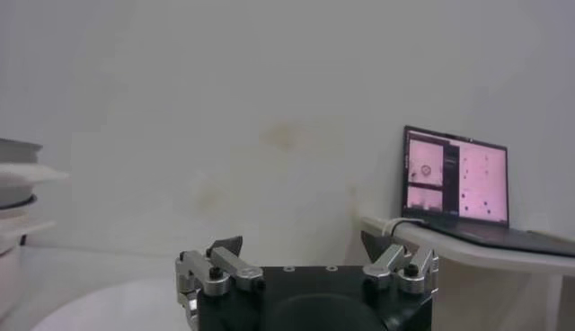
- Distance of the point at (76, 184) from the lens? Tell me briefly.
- The point at (76, 184) appears at a camera distance of 25.4 inches.
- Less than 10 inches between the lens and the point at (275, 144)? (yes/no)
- No
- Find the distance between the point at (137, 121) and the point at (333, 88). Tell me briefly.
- The point at (137, 121) and the point at (333, 88) are 19.5 inches apart.
